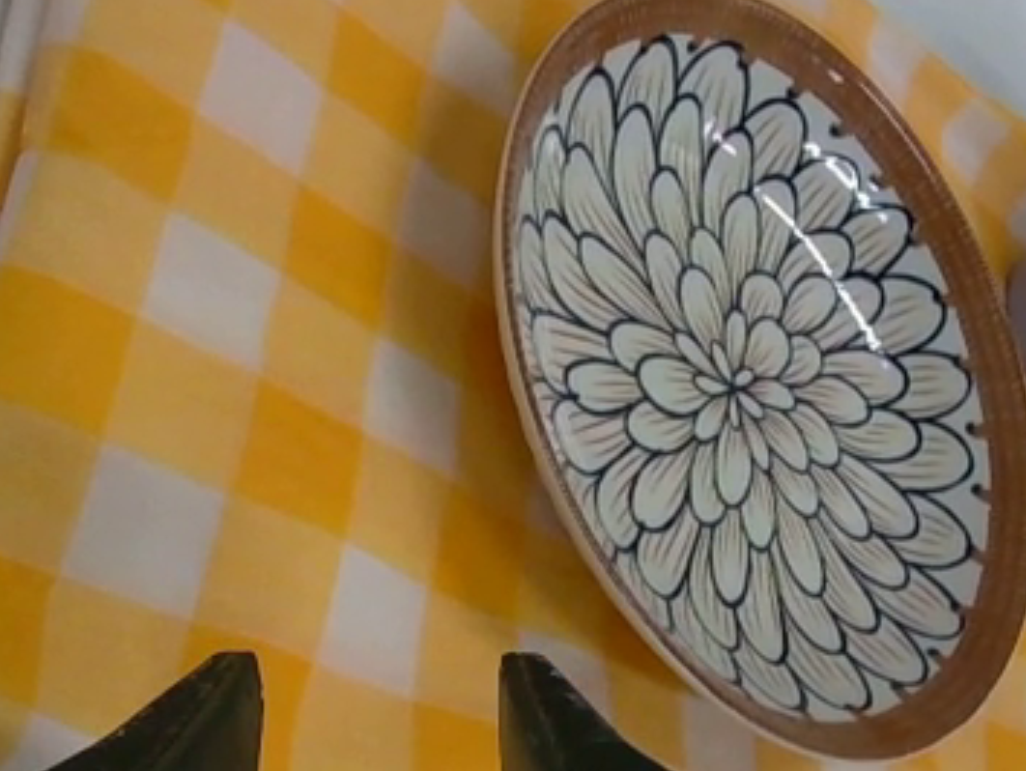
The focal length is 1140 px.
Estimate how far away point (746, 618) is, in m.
0.293
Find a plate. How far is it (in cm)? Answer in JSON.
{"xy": [769, 381], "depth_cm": 32.2}
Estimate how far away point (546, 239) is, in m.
0.275
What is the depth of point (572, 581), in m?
0.265
